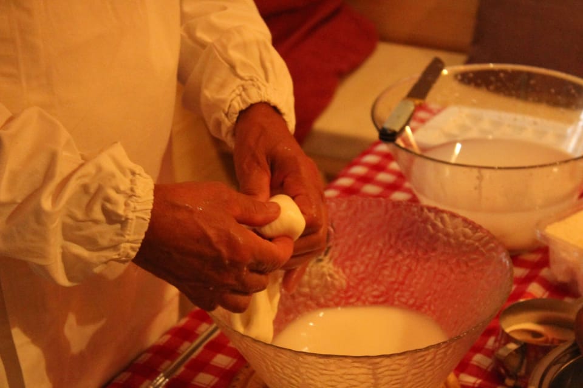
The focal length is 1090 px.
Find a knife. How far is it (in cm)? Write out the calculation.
Pixel: (410, 102)
Edges: (382, 140), (441, 59)
Size in pixels = √((441 - 382)² + (140 - 59)²) = 100 px
Actual size ≈ 14.7 cm
Depth = focal length × actual size / size in pixels = 1090 × 14.7 / 100 = 160.2 cm
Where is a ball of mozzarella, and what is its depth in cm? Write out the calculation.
Pixel: (285, 220)
Edges: (277, 236), (293, 199)
Size in pixels = √((293 - 277)² + (236 - 199)²) = 40 px
Actual size ≈ 4.4 cm
Depth = focal length × actual size / size in pixels = 1090 × 4.4 / 40 = 119.9 cm
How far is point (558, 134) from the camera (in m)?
1.691
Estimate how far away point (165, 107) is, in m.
1.348
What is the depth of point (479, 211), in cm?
148.1
